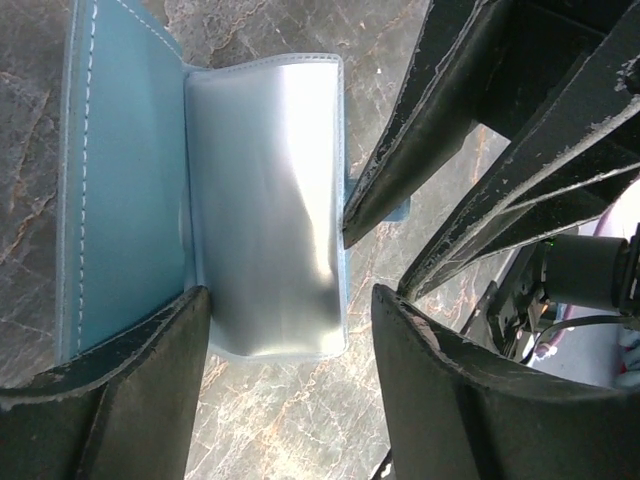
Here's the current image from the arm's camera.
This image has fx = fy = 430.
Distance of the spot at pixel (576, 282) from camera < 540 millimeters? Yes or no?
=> Yes
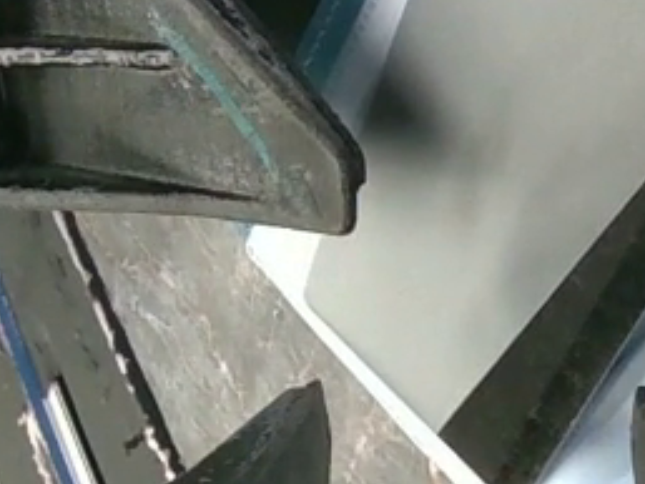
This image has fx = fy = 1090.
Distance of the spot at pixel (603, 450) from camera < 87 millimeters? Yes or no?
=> No
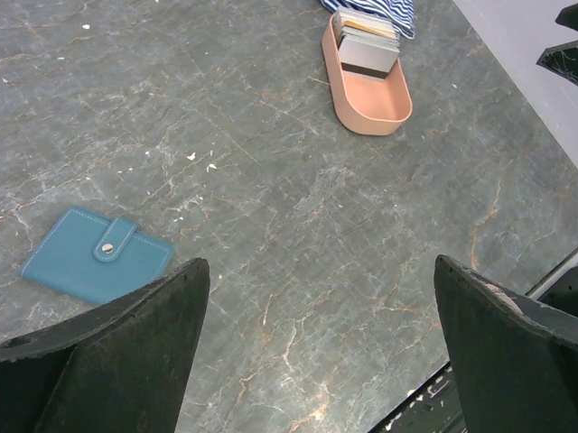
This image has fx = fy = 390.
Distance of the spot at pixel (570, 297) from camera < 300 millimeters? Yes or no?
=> No
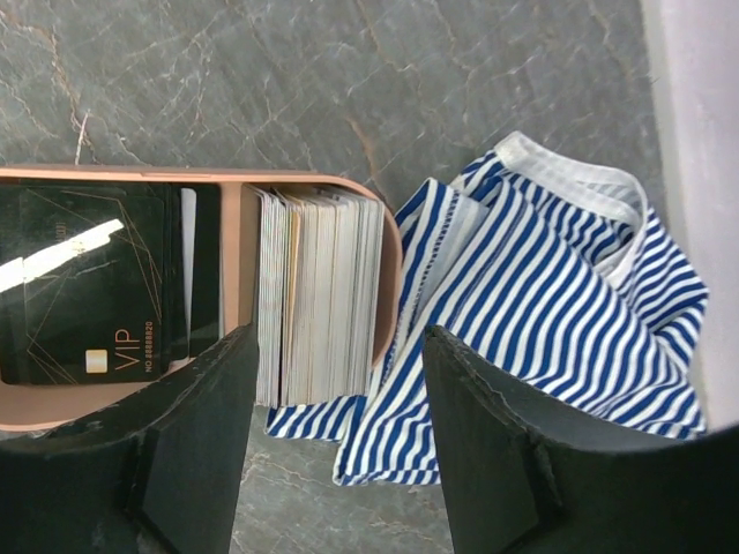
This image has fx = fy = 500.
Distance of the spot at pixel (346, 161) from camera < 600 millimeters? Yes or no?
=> Yes
